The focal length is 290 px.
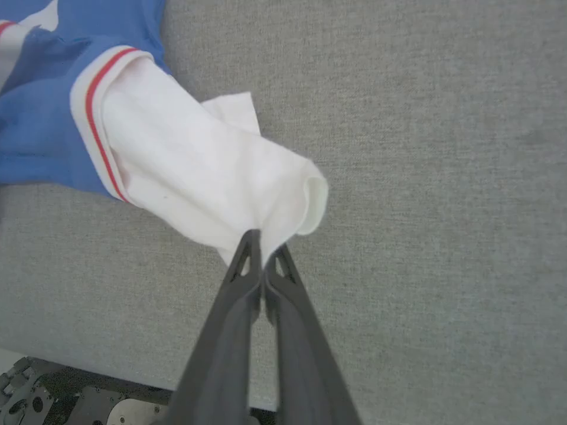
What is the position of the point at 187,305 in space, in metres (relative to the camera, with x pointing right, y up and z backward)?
(-0.054, -0.052, -0.159)

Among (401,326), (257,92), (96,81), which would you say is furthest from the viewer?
(257,92)

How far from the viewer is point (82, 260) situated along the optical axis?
0.578ft

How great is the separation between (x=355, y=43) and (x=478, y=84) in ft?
0.197

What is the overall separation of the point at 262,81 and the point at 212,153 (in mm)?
64

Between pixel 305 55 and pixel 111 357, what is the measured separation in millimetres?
211

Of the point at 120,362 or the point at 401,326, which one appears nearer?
the point at 401,326

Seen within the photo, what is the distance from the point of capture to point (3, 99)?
149 millimetres

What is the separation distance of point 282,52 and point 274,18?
2.2 centimetres

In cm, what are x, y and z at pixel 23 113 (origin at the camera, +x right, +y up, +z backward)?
(-15.1, 5.8, -15.1)

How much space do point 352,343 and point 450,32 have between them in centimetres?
15.5

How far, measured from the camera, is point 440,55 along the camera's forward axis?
0.143 metres

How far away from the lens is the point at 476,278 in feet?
0.438

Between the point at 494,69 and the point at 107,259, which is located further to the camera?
the point at 107,259

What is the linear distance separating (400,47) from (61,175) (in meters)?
0.203

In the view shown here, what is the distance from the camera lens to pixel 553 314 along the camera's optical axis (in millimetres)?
128

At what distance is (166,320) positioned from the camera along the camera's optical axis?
6.38 inches

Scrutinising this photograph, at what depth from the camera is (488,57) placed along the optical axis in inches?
5.50

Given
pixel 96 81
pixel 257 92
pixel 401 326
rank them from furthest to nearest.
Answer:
1. pixel 257 92
2. pixel 401 326
3. pixel 96 81

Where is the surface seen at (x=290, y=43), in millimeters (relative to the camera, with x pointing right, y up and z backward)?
(4, 91, -158)

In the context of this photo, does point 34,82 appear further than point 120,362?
No

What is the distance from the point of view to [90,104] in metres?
0.115

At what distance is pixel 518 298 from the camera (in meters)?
0.131
